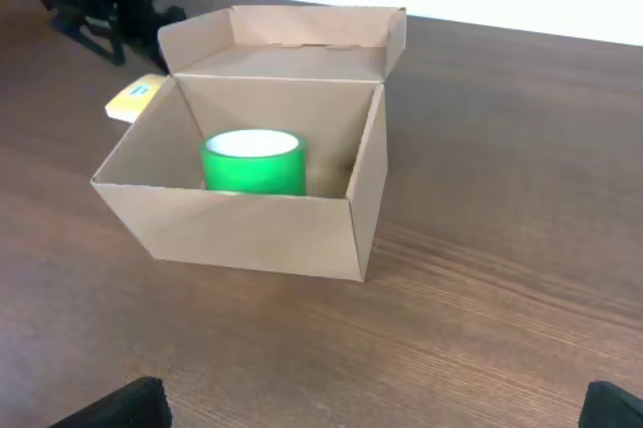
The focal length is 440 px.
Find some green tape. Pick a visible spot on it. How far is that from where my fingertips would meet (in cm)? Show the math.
Where the fingertips would meet: pixel (375, 399), depth ≈ 9.5 cm
Green tape: pixel (253, 158), depth ≈ 33.9 cm
Forward = object depth - fingertip depth = 33.9 - 9.5 = 24.4 cm
Right of the fingertips ≈ -9.5 cm
Down from the fingertips ≈ -9.8 cm
Straight-line distance = √(forward² + right² + down²) = √(24.4² + (-9.5)² + (-9.8)²) = 28.0 cm
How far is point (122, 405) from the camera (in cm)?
7.9
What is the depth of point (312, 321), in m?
0.34
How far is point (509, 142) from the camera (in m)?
0.46
